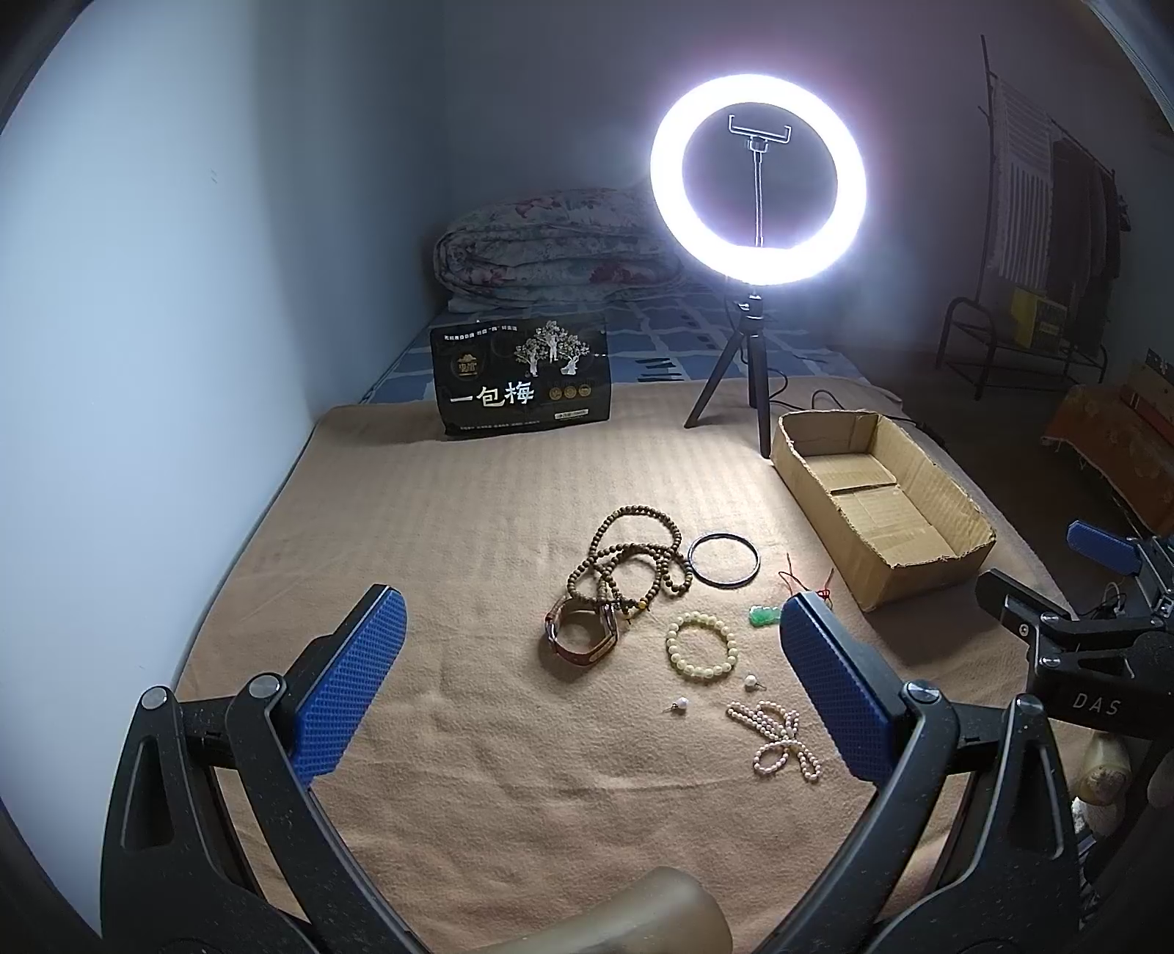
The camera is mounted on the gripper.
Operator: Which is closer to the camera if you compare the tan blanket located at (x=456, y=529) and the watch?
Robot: I'd say the watch.
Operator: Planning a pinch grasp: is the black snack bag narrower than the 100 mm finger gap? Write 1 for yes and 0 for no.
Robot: 0
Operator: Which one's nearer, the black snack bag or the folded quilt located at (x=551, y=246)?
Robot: The black snack bag is nearer the lens.
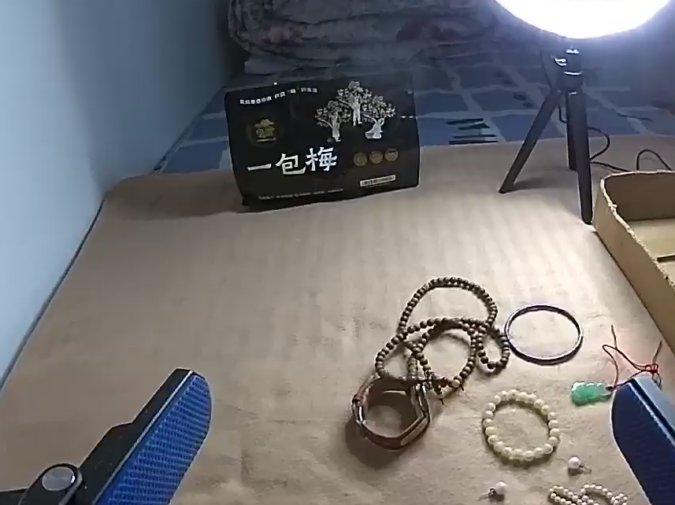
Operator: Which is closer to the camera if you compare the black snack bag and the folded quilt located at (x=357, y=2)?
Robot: I'd say the black snack bag.
